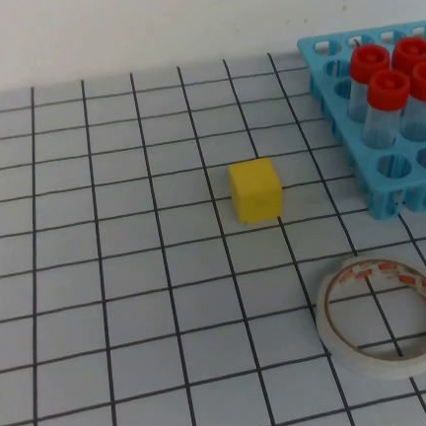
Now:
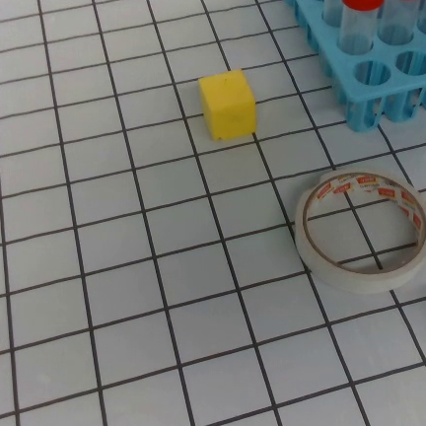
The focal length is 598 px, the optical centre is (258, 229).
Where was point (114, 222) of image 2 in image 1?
[142, 297]
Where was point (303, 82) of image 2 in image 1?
[327, 170]
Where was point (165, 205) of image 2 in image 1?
[191, 283]
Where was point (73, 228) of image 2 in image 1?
[102, 302]
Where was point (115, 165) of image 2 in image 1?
[146, 242]
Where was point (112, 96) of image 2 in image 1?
[146, 177]
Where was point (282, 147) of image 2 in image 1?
[306, 231]
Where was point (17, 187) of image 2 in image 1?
[51, 261]
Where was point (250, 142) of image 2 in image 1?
[275, 225]
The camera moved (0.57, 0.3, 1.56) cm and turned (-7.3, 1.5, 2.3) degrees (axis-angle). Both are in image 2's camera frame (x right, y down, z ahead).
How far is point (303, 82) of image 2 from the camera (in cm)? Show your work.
Same point in image 1: (327, 170)
Lens distortion: small
With the camera's turn undone = (327, 170) rotated by (7.3, -1.5, -2.3) degrees = (308, 89)
Shift in y = 89 - 82 = 7 px, too small to triangulate
Depth by eye: about 51.8 cm
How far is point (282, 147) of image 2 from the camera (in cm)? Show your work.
Same point in image 1: (306, 231)
Lens distortion: small
With the camera's turn undone = (306, 231) rotated by (7.3, -1.5, -2.3) degrees = (289, 153)
Shift in x = 289 - 282 = 7 px, too small to triangulate
Depth by eye: about 47.6 cm
